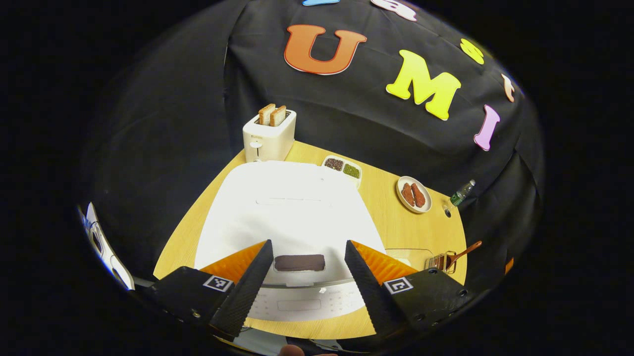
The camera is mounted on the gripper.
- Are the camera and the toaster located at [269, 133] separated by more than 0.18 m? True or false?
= True
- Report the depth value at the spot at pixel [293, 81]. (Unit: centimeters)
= 52.0
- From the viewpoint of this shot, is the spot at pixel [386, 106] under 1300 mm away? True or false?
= True
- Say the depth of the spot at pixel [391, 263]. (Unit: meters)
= 0.100
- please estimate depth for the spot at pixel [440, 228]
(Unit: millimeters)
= 452
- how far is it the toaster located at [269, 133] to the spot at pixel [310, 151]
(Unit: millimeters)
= 259
